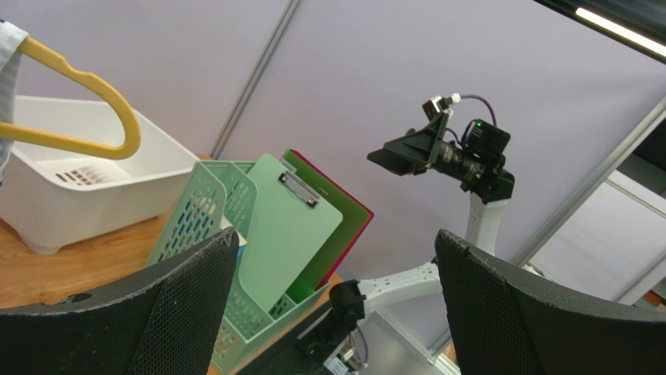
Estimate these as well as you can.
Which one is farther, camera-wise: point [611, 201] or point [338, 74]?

point [611, 201]

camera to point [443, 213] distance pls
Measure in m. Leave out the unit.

0.970

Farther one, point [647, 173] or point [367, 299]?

point [647, 173]

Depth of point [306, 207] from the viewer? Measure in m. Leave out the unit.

0.676

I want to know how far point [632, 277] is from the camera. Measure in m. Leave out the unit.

3.197

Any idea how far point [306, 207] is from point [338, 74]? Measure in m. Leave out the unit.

0.584

